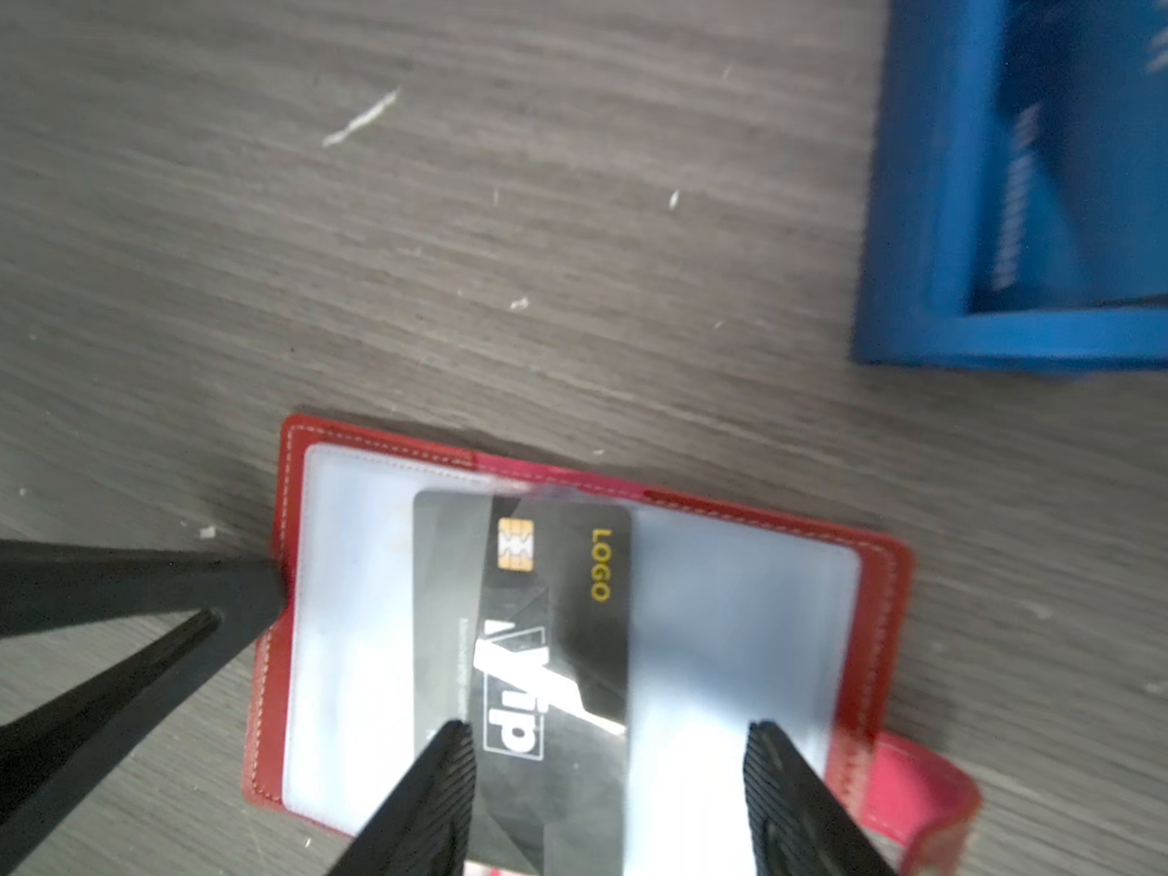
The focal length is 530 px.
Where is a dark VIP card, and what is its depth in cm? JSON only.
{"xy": [520, 563], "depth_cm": 12.3}
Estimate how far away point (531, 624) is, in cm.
12.3
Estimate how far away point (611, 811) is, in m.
0.125
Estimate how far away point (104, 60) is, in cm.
14.6
